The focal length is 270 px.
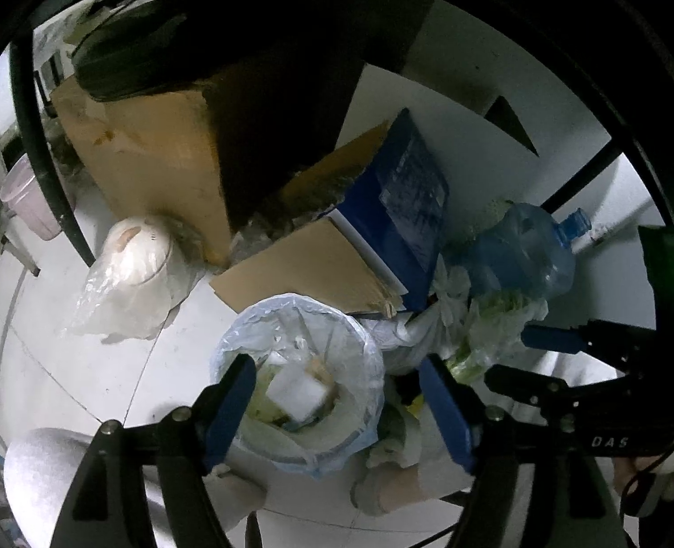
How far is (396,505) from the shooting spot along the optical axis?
0.358 m

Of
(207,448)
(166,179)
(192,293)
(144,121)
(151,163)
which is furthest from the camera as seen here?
(192,293)

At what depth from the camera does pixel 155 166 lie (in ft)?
1.172

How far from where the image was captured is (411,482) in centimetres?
35.6

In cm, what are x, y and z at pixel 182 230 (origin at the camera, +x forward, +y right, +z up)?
(51.9, -33.2, 9.6)

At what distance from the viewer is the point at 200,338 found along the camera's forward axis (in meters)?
0.561

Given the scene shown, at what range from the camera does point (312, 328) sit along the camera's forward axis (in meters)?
0.421

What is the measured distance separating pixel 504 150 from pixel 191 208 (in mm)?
589

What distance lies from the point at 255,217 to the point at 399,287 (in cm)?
38.1

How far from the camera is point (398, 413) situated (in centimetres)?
54.4

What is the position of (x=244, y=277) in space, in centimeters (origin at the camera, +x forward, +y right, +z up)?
(42.9, -15.1, -0.4)

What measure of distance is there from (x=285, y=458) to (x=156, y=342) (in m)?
0.438

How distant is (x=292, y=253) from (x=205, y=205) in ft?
0.797

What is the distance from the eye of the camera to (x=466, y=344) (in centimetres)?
44.5

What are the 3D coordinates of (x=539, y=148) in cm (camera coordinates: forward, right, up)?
(60.1, 61.9, 39.5)

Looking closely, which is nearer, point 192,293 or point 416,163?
point 416,163

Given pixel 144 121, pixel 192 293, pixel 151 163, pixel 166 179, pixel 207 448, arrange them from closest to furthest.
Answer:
pixel 207 448, pixel 144 121, pixel 151 163, pixel 166 179, pixel 192 293

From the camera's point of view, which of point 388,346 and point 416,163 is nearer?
point 416,163

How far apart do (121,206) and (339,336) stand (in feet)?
2.056

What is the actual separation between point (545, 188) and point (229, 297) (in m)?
0.963

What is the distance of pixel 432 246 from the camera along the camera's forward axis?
36.9 cm

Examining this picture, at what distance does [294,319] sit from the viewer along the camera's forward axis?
1.317 feet

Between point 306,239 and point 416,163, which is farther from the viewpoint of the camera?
point 416,163
